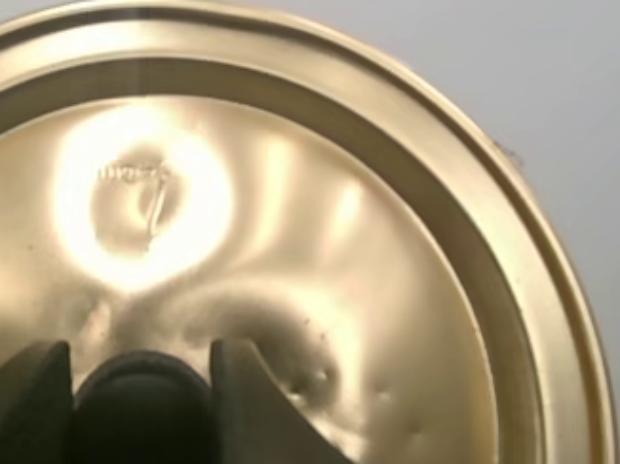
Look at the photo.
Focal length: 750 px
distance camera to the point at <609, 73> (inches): 12.0
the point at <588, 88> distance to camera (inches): 11.9
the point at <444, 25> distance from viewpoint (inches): 11.8
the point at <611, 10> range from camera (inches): 12.2
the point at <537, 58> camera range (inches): 11.9
